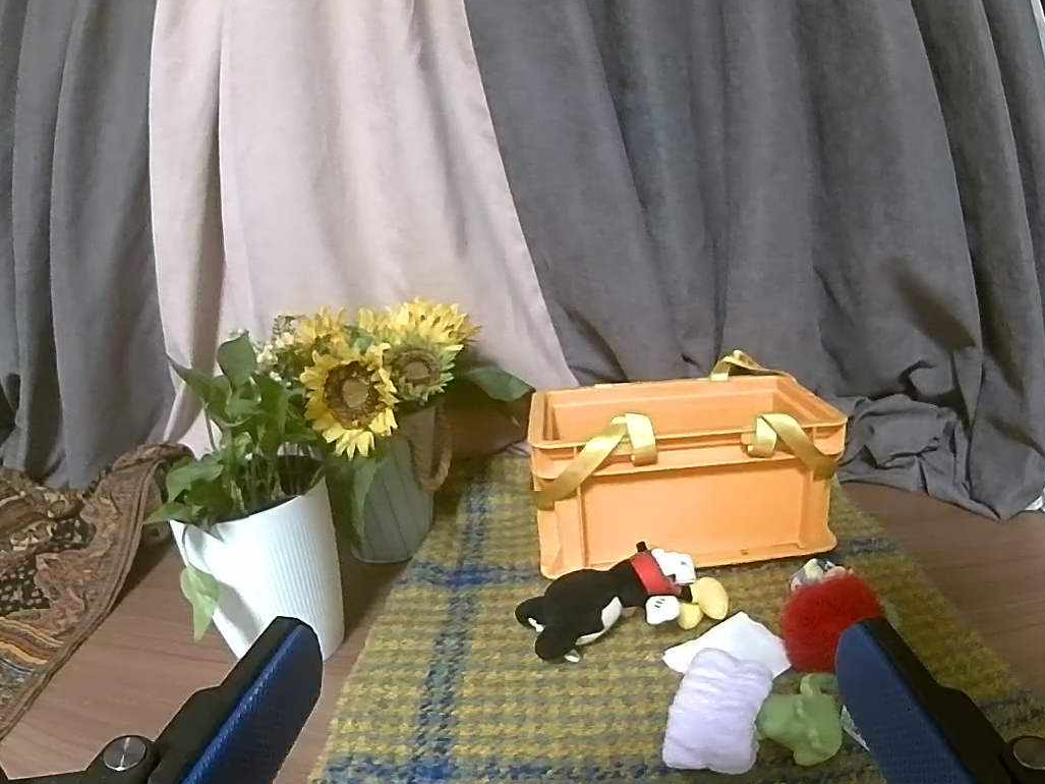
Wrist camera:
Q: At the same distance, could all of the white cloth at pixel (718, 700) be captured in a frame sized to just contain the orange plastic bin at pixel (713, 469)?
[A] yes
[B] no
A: [A] yes
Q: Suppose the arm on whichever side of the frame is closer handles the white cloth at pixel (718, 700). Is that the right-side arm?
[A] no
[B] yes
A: [B] yes
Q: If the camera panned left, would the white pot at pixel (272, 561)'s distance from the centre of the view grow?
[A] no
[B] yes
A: [A] no
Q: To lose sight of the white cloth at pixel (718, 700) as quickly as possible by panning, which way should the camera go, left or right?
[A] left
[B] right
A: [A] left
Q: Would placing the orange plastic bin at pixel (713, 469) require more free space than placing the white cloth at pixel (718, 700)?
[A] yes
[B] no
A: [A] yes
